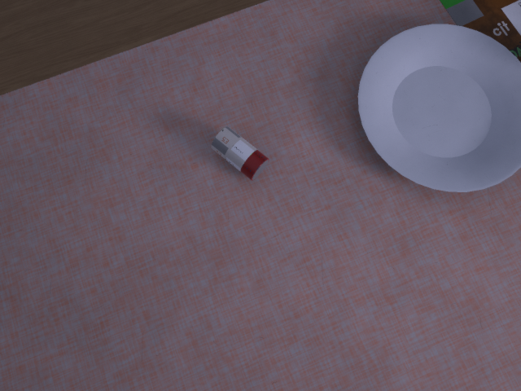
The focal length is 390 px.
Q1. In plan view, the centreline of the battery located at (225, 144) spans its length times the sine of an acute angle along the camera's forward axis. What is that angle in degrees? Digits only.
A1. 40

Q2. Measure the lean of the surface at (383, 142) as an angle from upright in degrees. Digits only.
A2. 67

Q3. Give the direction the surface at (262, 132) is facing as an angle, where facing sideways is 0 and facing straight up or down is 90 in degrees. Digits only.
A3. 90

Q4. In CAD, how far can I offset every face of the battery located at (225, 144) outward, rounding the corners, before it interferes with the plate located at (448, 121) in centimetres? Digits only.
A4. 9.3

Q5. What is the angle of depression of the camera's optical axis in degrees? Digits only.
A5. 77

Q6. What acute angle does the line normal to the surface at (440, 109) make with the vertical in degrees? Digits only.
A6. 0

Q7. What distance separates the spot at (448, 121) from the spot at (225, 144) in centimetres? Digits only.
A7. 22.0

